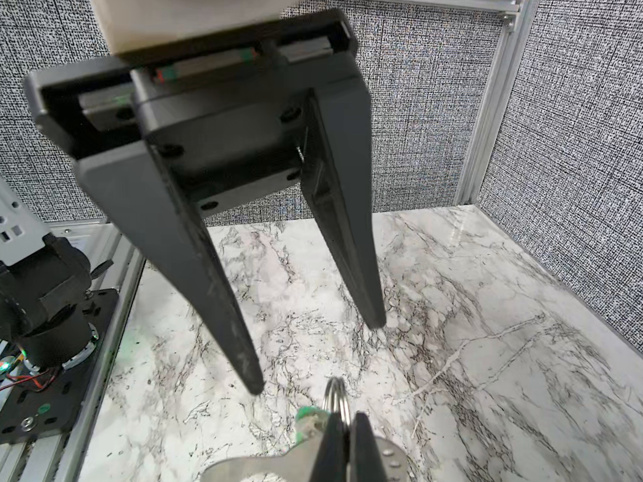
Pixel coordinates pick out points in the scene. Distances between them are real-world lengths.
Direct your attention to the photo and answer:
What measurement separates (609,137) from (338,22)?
60.8 centimetres

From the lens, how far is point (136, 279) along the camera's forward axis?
1.874 ft

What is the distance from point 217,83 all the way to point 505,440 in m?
0.428

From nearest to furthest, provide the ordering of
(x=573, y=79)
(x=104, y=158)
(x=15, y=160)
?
(x=104, y=158) < (x=573, y=79) < (x=15, y=160)

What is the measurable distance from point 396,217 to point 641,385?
473 millimetres

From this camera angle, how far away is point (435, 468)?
0.332 meters

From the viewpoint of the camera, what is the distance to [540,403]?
38.5cm

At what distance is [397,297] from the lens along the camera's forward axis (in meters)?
0.528

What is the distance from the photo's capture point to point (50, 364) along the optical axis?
0.405 metres

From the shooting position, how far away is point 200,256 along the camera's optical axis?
4.12 inches

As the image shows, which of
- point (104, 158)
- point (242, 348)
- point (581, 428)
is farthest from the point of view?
point (581, 428)

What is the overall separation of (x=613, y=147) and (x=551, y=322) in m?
0.286

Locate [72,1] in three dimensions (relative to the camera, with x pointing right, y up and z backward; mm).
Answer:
(-366, 333, -529)

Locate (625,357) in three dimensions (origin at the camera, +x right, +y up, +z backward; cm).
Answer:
(44.2, -15.9, -43.8)

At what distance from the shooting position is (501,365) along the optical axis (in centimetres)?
42.7

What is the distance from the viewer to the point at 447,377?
41.3 cm

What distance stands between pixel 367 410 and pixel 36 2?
70.6 cm

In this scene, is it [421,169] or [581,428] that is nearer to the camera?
[581,428]

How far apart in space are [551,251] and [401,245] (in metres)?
0.301

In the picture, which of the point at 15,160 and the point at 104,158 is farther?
the point at 15,160

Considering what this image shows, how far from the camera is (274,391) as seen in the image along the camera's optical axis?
401mm

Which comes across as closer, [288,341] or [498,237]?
[288,341]

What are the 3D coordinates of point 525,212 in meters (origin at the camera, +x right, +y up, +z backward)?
(0.442, 0.059, -0.675)
